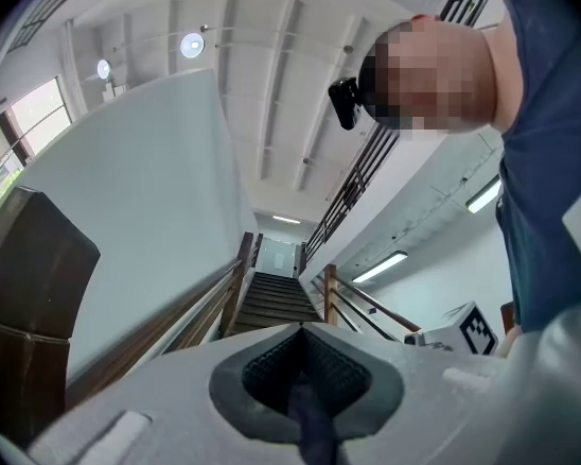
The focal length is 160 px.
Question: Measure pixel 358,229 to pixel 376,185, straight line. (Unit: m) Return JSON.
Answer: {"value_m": 0.54}

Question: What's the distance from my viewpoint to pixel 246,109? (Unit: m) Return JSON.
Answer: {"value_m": 3.81}

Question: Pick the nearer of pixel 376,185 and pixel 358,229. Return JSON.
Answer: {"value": "pixel 376,185"}

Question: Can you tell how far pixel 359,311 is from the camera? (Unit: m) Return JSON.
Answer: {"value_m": 1.43}

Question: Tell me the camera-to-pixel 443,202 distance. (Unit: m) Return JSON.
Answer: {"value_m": 1.43}

